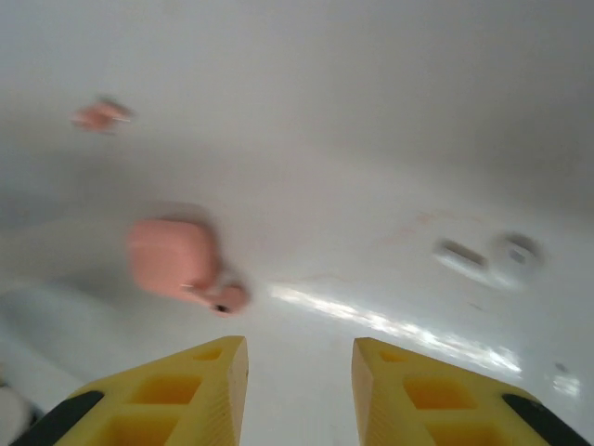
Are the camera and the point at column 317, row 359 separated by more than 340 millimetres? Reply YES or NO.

NO

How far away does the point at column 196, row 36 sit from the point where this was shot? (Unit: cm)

18 centimetres

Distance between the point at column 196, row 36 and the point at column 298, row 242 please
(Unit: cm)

12 centimetres

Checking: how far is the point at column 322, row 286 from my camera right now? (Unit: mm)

175 millimetres

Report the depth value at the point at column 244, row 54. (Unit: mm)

172 millimetres

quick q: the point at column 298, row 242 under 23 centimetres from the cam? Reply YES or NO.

YES

